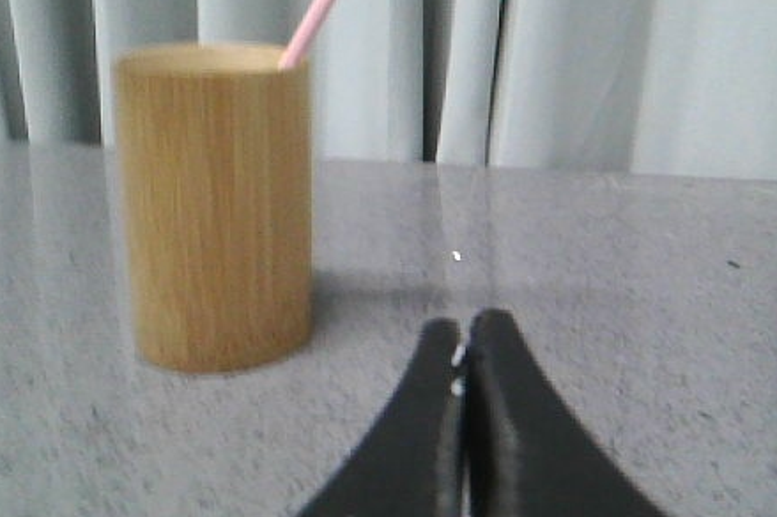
find the forward offset of the cup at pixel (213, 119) from the fingertips along the approach axis 226mm
The gripper needs to line up with the cup; what side-to-side move does that take? left 104mm
